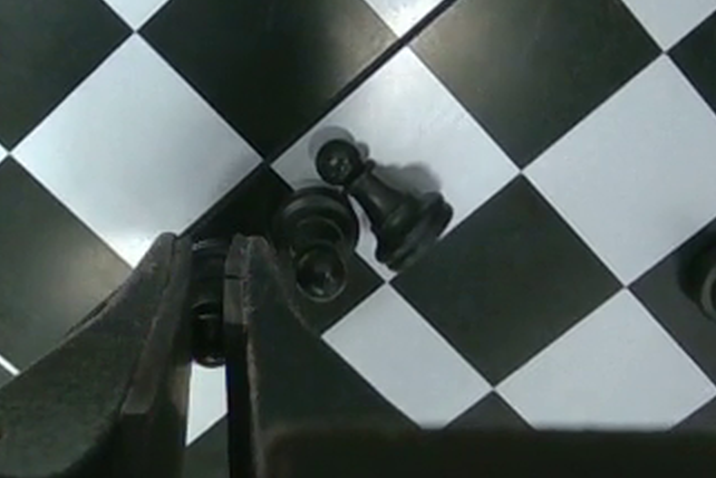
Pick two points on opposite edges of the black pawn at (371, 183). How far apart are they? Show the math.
True size ≈ 2.3 cm
Opposite edges: (334, 141), (427, 247)
Size in pixels = √((427 − 334)² + (247 − 141)²) = 141 px
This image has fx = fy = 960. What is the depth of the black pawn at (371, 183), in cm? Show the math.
Depth = focal length × true size / size in pixels = 960 × 2.3 / 141 = 15.7 cm
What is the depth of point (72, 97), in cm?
16.5
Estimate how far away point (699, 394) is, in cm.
18.5
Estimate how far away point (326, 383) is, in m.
0.087
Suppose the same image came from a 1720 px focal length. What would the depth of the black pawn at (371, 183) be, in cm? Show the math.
Depth = focal length × true size / size in pixels = 1720 × 2.3 / 141 = 28.1 cm
